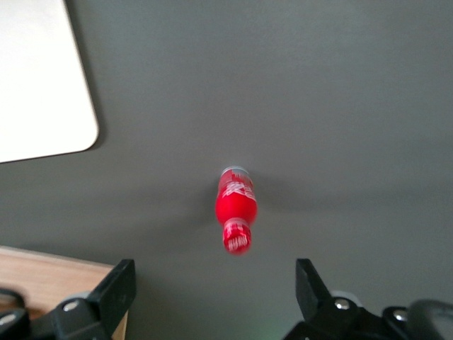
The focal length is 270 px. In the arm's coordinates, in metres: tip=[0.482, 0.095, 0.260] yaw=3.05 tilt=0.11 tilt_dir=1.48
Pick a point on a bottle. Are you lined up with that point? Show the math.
Bottle: pixel (236, 209)
Going straight down, the gripper lands at: (223, 162)
Error right in the image ≈ 0.016 m
Error up in the image ≈ -0.024 m
Image right, in the arm's axes = (cos(yaw), sin(yaw)) = (cos(3.05), sin(3.05)) = (-0.996, 0.091)
Image up, in the arm's axes = (-sin(yaw), cos(yaw)) = (-0.091, -0.996)
Move = error right · image right + error up · image up = 0.016 · (-0.996, 0.091) + (-0.024) · (-0.091, -0.996) = (-0.014, 0.025) m
New position = tip + move = (0.482, 0.095) + (-0.014, 0.025) = (0.468, 0.120) m
Distance to move = √((-0.014)² + 0.025²) = 0.029 m
Lined up (within 0.02 m)? 0.029 ≥ 0.02, so no
